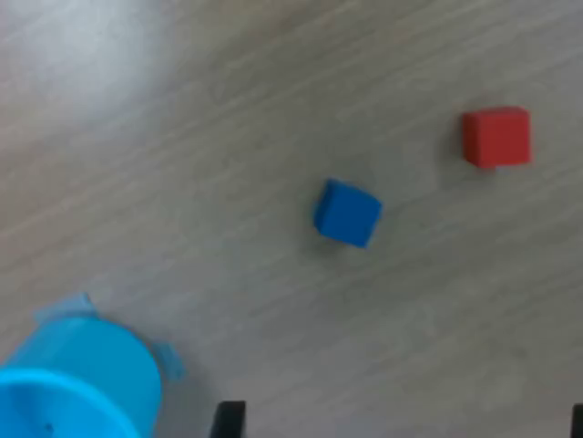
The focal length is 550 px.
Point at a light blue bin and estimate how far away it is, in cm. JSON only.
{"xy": [82, 378], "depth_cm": 24.2}
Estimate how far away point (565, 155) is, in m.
0.299
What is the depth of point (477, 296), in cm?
31.7
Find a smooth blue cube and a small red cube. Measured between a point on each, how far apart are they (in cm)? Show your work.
Smooth blue cube: at (347, 214), depth: about 27.6 cm
Small red cube: at (496, 132), depth: about 27.0 cm
Difference across the image: about 8.1 cm
Depth difference = 27.6 - 27.0 = 0.6 cm
Total distance = sqrt(difference across the image^2 + depth difference^2) = sqrt(8.1^2 + 0.6^2) = 8.1 cm
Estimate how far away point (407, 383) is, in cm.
32.9
